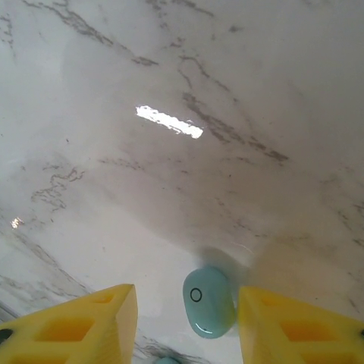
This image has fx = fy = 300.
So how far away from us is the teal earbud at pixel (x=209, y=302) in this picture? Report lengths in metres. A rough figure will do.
0.10
